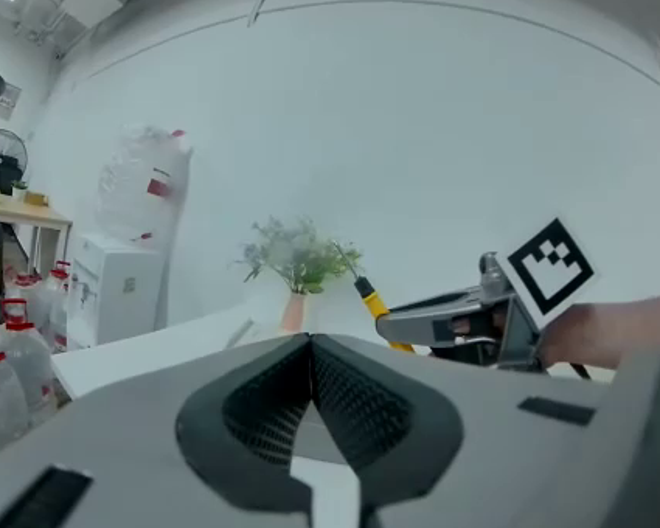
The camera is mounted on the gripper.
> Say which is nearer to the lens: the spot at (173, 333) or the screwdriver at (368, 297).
the screwdriver at (368, 297)
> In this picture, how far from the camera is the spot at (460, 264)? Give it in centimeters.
68.1 cm
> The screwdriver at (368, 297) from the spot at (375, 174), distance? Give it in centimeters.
57.9 cm
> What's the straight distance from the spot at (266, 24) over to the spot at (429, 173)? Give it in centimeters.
110.8 cm
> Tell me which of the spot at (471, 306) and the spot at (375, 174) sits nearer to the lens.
the spot at (471, 306)
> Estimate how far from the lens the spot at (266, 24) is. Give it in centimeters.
77.2 cm
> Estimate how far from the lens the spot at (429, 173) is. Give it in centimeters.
68.2 cm
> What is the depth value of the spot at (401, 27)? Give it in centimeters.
65.4 cm
